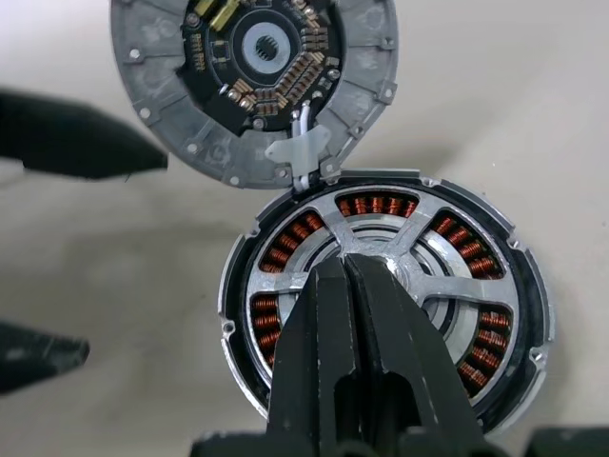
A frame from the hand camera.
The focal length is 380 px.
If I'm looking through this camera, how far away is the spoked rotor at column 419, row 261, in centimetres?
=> 11.5 cm
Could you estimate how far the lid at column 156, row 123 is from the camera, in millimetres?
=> 108 mm
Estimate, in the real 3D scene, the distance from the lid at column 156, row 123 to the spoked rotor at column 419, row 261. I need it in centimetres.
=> 8.9 cm
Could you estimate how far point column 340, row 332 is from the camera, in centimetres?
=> 6.7 cm
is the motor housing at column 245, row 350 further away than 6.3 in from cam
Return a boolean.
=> false
